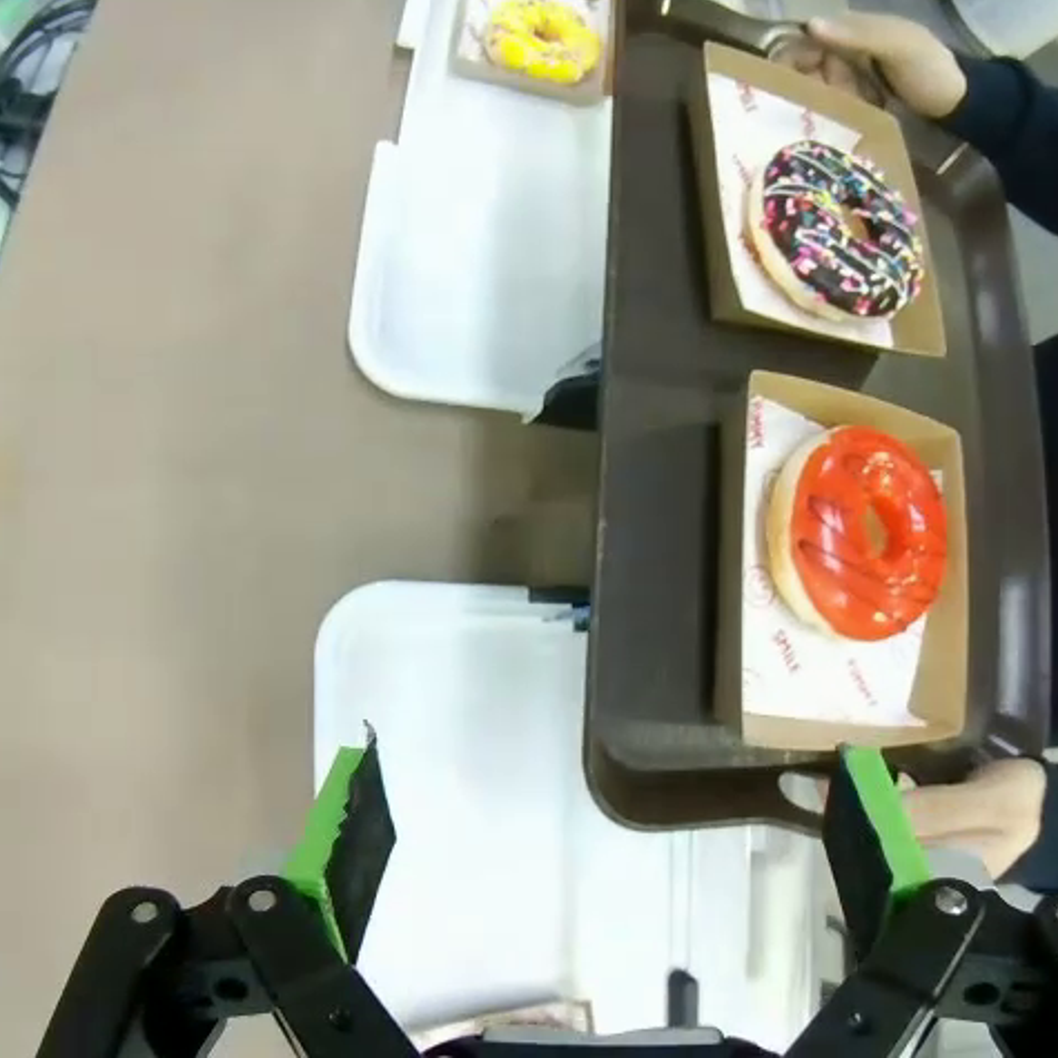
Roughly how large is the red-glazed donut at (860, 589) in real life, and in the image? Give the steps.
True size ≈ 8.5 cm
Edge pixels: (856, 426), (856, 638)
Size in pixels = 638 − 426 = 212 px
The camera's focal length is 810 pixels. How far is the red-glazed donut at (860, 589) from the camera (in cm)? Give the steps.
Distance from the camera = focal length × true size / size in pixels = 810 × 8.5 / 212 = 32.5 cm
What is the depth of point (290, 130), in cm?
48.9
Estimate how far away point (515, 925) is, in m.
0.475
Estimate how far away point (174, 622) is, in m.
0.427
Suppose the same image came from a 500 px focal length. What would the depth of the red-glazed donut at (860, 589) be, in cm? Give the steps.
Distance from the camera = focal length × true size / size in pixels = 500 × 8.5 / 212 = 20.0 cm
